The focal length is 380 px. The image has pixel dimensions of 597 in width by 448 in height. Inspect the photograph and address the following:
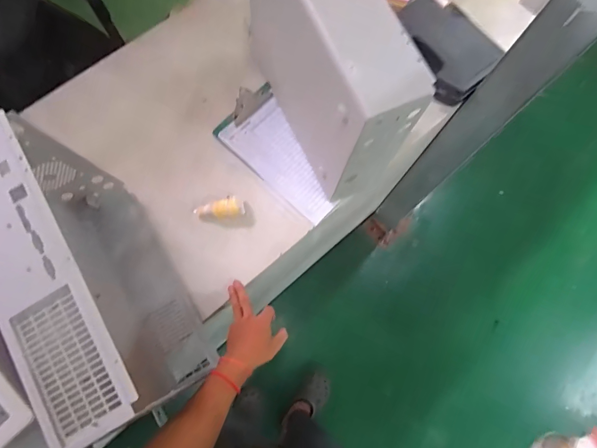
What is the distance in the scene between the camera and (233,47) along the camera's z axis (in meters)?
0.889

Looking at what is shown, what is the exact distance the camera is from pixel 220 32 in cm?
90.5

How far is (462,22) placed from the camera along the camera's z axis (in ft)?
3.004

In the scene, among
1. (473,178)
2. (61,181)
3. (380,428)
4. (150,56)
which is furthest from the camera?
(473,178)

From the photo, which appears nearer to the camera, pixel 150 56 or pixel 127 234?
pixel 127 234

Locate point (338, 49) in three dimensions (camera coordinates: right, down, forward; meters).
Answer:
(0.056, -0.244, 0.556)

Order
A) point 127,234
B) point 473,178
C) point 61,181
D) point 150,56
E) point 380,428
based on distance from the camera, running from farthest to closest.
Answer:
1. point 473,178
2. point 380,428
3. point 150,56
4. point 127,234
5. point 61,181

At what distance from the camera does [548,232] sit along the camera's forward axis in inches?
63.06

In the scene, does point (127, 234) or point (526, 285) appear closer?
point (127, 234)

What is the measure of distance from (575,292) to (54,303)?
1.849 meters

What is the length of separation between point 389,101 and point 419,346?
4.149 ft

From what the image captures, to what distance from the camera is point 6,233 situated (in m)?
0.432

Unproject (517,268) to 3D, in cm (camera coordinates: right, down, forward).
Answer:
(90.3, 19.1, 158.3)

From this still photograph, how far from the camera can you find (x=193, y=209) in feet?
2.566

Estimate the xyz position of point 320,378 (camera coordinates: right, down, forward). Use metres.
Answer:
(0.083, 0.605, 1.433)

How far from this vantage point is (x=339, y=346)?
1.535 metres

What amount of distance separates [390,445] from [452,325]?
0.536 metres

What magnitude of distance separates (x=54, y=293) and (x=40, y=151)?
0.270 meters

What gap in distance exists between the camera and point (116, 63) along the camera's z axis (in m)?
0.862

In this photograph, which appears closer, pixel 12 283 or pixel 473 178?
pixel 12 283

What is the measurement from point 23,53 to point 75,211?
981mm

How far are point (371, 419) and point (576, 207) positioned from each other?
1209 millimetres

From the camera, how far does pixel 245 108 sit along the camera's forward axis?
85.4cm
